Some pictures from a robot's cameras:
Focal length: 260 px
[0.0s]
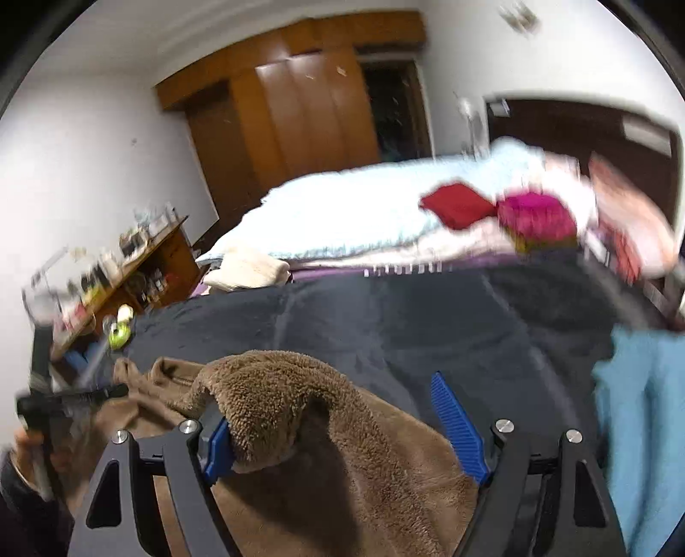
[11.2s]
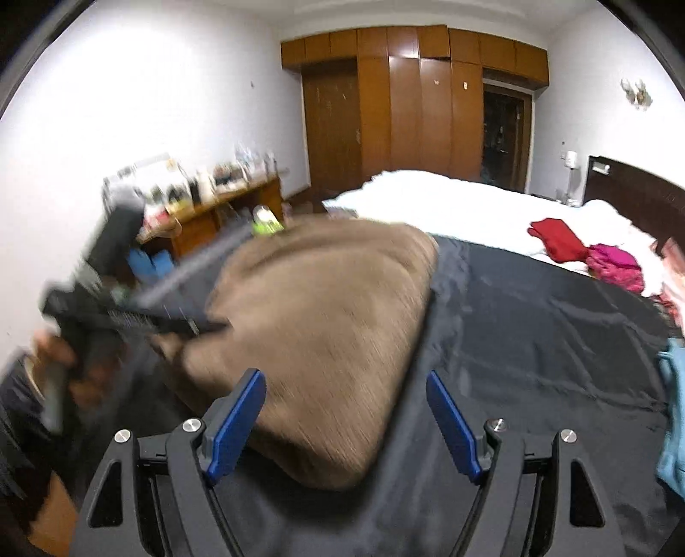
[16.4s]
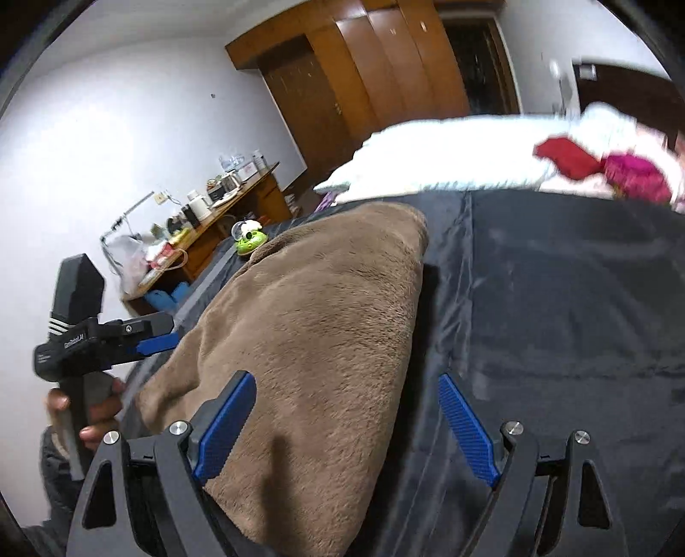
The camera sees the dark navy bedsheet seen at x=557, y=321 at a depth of 18.8 cm.
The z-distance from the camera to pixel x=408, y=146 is 116.9 cm.
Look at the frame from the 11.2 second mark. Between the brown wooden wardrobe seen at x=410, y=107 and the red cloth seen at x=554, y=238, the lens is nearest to the red cloth.
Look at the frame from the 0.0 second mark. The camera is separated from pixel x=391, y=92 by 311.8 cm.
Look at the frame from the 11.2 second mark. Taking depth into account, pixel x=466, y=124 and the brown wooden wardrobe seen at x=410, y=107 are 71.7 cm apart.
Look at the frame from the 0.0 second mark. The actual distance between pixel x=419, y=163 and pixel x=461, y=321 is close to 161.0 cm.
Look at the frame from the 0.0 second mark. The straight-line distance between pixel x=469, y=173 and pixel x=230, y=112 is 335.4 cm.
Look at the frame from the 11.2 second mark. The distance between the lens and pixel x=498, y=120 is 296.7 cm.
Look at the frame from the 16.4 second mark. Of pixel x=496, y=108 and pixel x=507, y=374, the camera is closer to pixel x=507, y=374.
